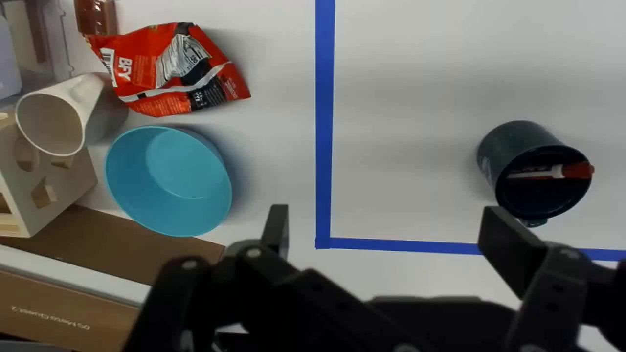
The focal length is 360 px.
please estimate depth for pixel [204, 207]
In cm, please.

56

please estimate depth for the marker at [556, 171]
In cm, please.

42

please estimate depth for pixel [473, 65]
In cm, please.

44

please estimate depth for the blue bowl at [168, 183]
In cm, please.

56

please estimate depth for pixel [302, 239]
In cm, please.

60

